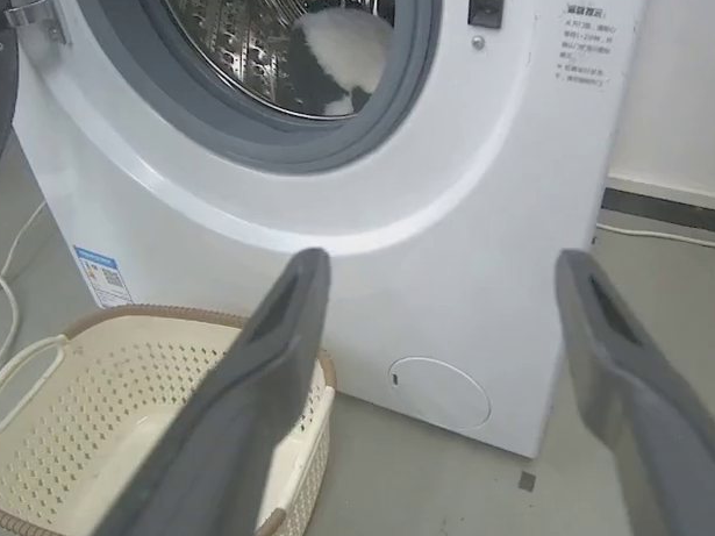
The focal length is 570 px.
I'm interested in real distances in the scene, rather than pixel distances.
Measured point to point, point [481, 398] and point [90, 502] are 16.7 inches apart.
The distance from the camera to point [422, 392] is 24.0 inches.
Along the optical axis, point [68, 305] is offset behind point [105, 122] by 11.3 inches.
